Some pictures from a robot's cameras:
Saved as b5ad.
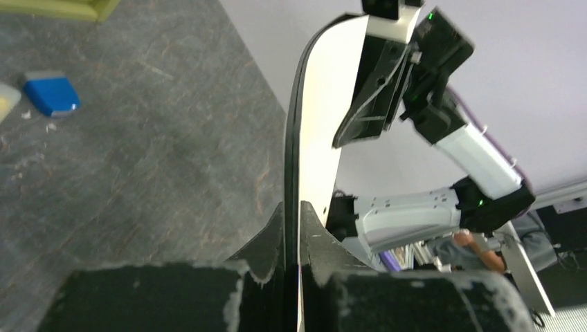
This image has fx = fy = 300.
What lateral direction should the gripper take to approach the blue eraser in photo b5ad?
left
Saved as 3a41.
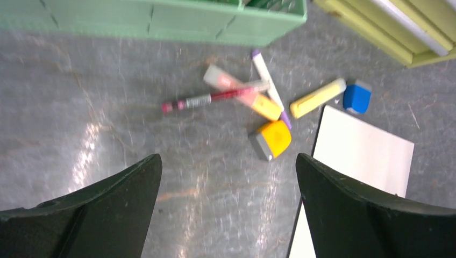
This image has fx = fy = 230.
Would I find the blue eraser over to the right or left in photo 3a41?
right
